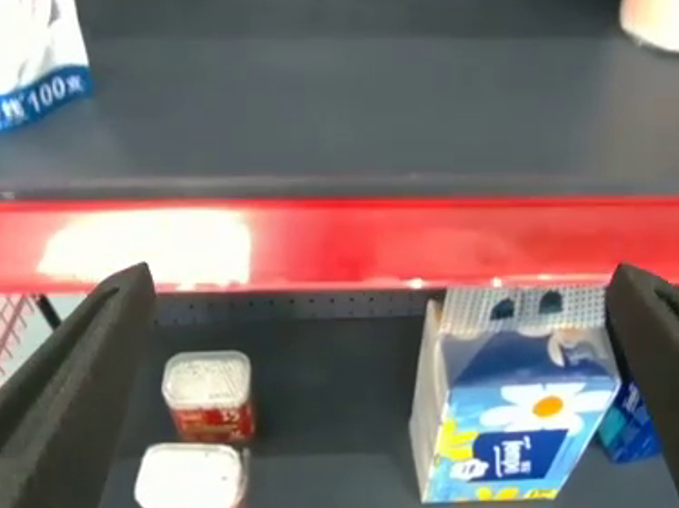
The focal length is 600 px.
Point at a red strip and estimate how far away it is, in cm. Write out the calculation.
Pixel: (482, 242)
Opposite edges: (333, 200), (334, 289)
Span in the image = √((334 − 333)² + (289 − 200)²) = 89 px
Physical span ≈ 3.8 cm
Depth = focal length × physical span / span in the image = 600 × 3.8 / 89 = 25.6 cm
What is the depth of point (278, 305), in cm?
74.1
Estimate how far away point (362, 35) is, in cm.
35.2
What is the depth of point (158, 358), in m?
0.720
